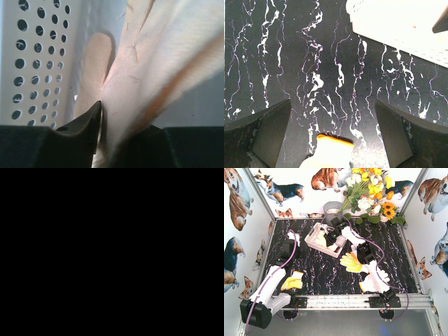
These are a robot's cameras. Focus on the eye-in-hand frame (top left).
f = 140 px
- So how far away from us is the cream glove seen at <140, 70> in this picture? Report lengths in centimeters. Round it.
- 13 cm
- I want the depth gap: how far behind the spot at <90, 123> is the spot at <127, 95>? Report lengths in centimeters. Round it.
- 4 cm
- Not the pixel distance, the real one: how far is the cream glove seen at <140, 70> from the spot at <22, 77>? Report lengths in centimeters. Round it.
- 10 cm
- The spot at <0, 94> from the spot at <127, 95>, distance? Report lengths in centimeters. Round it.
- 10 cm
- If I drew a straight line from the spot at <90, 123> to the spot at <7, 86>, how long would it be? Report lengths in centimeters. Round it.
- 7 cm
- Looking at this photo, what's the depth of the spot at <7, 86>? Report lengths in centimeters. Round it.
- 11 cm
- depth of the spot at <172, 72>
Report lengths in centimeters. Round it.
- 11 cm
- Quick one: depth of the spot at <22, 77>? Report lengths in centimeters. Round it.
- 12 cm
